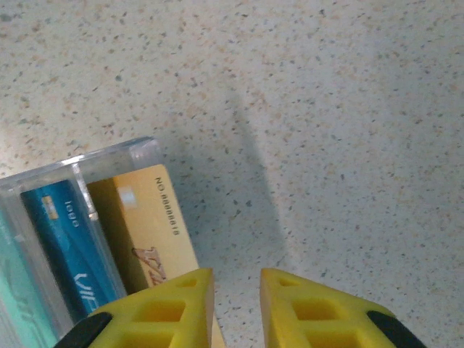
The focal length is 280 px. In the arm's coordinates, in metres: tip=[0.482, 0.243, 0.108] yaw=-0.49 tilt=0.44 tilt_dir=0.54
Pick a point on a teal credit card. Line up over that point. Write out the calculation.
Teal credit card: at (23, 306)
Going straight down, the gripper lands at: (202, 219)
Gap right in the picture ≈ -0.091 m
Gap up in the picture ≈ -0.031 m
Picture right, in the arm's axes = (cos(yaw), sin(yaw)) = (cos(-0.49), sin(-0.49)) = (0.882, -0.471)
Picture up, in the arm's axes = (-sin(yaw), cos(yaw)) = (0.471, 0.882)
Move = gap right * picture right + gap up * picture up = -0.091 * (0.882, -0.471) + (-0.031) * (0.471, 0.882) = (-0.095, 0.016) m
Goal = tip + move = (0.482, 0.243) + (-0.095, 0.016) = (0.387, 0.259) m
Distance to move = sqrt((-0.095)^2 + 0.016^2) = 0.096 m
Already lined up (within 0.02 m)? 0.096 >= 0.02, so no
